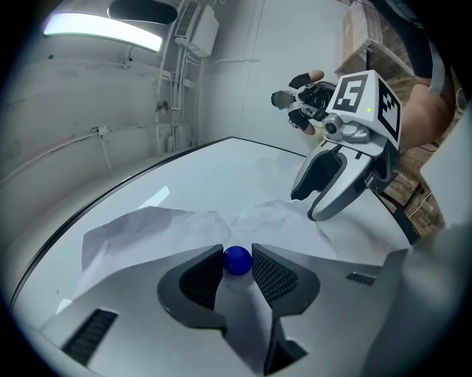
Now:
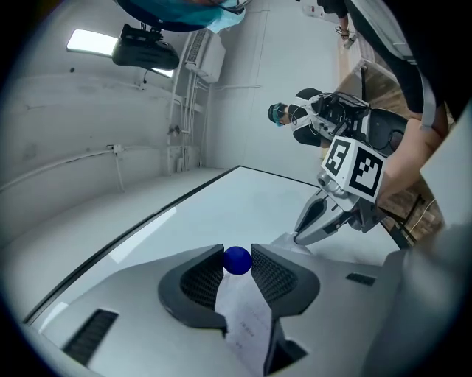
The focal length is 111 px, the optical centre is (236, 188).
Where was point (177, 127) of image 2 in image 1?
[165, 103]
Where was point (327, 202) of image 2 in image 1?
[341, 152]
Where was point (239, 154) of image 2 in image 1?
[234, 131]
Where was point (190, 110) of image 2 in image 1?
[180, 86]
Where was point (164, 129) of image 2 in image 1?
[151, 106]
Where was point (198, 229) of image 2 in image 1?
[169, 195]
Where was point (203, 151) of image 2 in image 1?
[195, 129]
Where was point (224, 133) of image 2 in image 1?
[217, 109]
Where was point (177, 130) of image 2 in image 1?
[165, 107]
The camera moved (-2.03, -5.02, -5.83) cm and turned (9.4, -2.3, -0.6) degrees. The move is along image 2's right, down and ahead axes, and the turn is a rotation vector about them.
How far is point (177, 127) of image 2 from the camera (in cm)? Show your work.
Match in image 1: (165, 103)
Lens distortion: too large to triangulate
Depth ≈ 134.4 cm
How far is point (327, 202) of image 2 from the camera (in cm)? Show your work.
Match in image 1: (341, 152)
Lens distortion: too large to triangulate
Depth ≈ 16.2 cm
